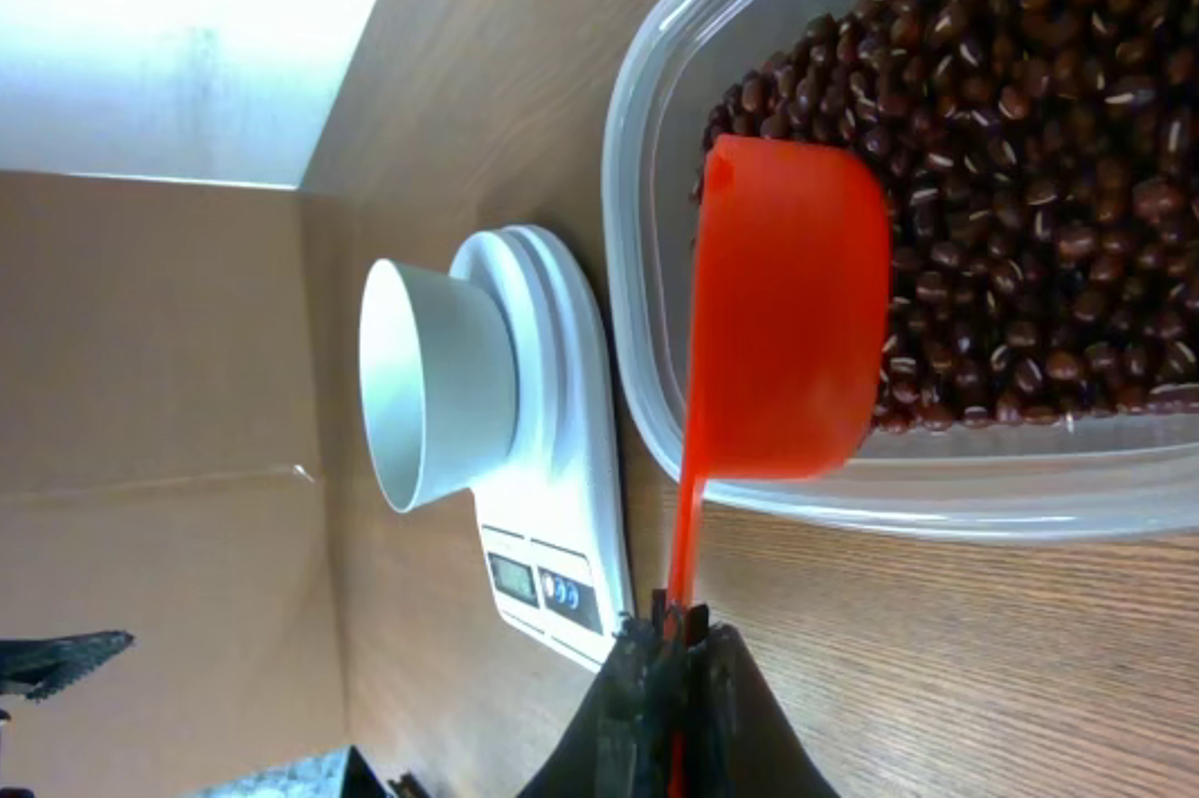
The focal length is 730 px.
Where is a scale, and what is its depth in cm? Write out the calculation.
Position in the image: (547, 497)
Opposite edges: (520, 225), (564, 652)
Span in the image = sqrt((564 - 520)**2 + (652 - 225)**2) = 429 px
True span ~ 21.7 cm
Distance = focal length * true span / span in the image = 730 * 21.7 / 429 = 36.9 cm
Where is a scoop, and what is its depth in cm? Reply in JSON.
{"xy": [761, 405], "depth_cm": 10.3}
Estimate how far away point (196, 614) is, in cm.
97.3
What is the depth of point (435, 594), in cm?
62.3
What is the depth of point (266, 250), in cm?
105.5
